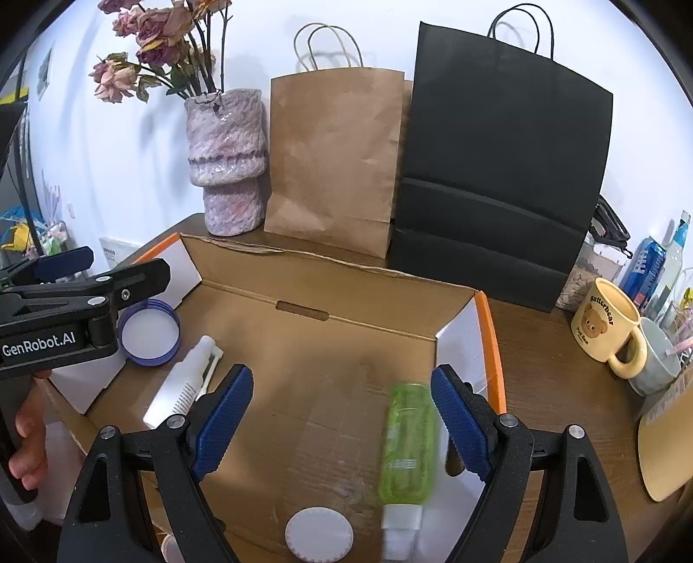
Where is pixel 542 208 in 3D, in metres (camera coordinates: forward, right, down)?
(0.232, 0.231, -0.099)

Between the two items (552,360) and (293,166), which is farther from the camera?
(293,166)

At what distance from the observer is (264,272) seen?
26.1 centimetres

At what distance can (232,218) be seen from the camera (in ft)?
1.275

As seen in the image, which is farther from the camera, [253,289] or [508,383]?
[253,289]

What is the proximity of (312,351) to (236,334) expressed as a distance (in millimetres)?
77

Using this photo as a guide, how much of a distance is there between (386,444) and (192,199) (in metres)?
0.606

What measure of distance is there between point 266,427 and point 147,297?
0.125m

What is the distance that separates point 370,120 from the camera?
28.5 cm

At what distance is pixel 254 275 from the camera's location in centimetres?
26.8

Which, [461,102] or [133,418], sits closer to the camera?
[133,418]

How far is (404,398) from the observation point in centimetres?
17.0

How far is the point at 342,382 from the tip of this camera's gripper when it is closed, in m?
0.089

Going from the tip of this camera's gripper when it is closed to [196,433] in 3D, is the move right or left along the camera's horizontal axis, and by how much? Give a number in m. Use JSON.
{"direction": "left", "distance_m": 0.044}

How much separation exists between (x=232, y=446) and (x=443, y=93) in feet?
1.223

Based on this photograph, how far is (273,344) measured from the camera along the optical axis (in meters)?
0.236

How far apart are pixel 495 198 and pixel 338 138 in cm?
21.1

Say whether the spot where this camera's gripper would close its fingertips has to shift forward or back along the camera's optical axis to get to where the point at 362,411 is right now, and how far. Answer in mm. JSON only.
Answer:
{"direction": "forward", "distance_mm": 61}

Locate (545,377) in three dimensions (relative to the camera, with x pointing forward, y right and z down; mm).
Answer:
(210, 214, 89)

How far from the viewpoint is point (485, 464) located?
0.056 metres

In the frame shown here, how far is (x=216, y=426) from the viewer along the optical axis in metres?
0.071

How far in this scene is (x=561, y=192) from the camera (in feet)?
0.693

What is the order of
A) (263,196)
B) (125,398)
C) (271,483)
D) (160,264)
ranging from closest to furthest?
1. (160,264)
2. (271,483)
3. (125,398)
4. (263,196)

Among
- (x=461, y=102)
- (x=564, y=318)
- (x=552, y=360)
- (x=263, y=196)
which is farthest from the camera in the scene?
(x=263, y=196)

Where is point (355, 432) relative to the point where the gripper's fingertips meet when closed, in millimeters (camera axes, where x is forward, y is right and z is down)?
(46, 8, 65)

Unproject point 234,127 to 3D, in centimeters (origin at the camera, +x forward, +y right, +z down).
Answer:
(29.7, -15.2, -23.3)

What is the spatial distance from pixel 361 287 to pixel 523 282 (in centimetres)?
22.3
